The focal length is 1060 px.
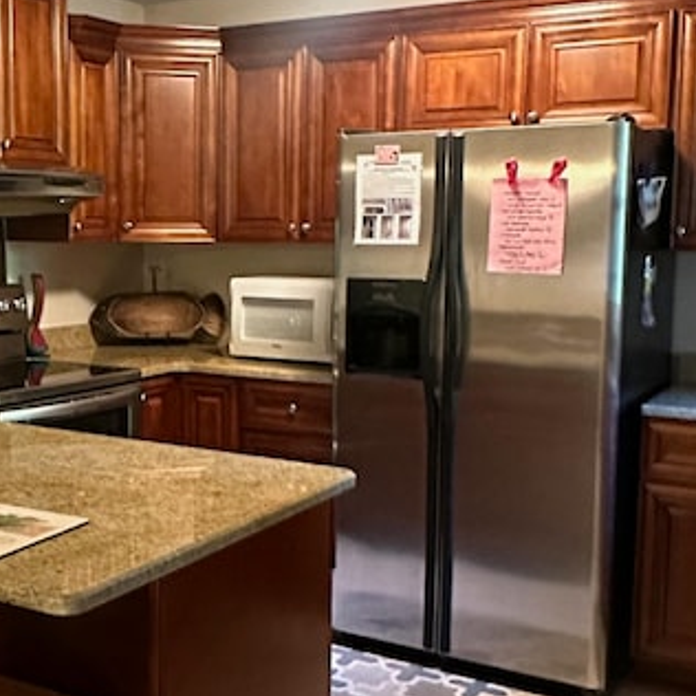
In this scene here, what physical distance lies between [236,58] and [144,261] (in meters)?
1.09

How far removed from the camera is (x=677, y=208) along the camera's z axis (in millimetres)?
3517

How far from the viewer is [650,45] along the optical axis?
352 centimetres

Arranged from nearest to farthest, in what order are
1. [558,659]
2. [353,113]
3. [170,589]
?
[170,589], [558,659], [353,113]

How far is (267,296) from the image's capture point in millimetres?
4168

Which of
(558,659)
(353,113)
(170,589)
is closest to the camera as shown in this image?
(170,589)

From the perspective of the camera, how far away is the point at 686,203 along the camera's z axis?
350cm

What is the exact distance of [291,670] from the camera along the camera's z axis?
215cm

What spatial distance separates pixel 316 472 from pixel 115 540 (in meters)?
0.59

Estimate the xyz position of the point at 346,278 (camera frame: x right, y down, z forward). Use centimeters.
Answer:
(-1, -23, 358)

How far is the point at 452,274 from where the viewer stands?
3374mm

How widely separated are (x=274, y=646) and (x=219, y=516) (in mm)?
372

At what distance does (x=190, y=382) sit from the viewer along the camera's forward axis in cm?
412

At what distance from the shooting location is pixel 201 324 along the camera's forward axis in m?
4.66

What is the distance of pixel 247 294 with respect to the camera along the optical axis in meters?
4.21

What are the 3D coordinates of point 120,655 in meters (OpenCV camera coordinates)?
(-0.40, 0.53, 1.80)

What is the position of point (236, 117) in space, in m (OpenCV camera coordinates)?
(-0.45, -0.92, 4.27)

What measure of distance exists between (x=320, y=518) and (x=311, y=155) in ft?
7.25

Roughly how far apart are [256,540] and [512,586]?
158 centimetres

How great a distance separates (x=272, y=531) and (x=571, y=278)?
150 centimetres

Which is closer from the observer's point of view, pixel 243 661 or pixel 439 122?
pixel 243 661

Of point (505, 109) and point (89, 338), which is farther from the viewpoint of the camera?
point (89, 338)

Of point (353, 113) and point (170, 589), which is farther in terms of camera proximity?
point (353, 113)
